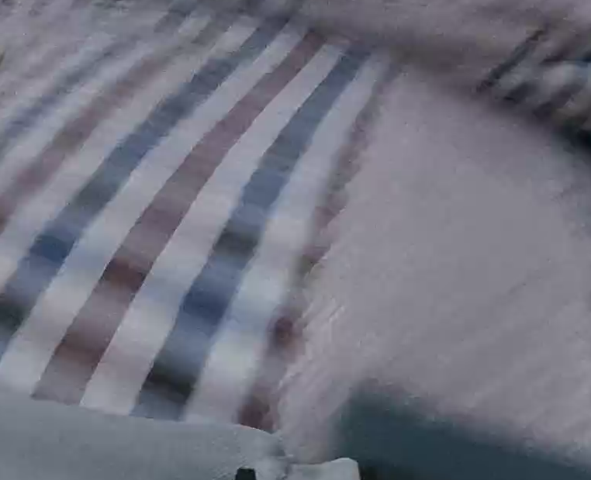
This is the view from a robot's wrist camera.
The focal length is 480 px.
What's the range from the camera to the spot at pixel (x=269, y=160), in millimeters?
387 mm
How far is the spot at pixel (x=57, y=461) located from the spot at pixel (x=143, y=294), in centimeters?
12.5 cm
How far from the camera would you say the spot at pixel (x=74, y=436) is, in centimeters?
16.9 cm
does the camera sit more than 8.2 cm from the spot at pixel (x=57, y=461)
Yes
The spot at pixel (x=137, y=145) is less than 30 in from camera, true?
Yes
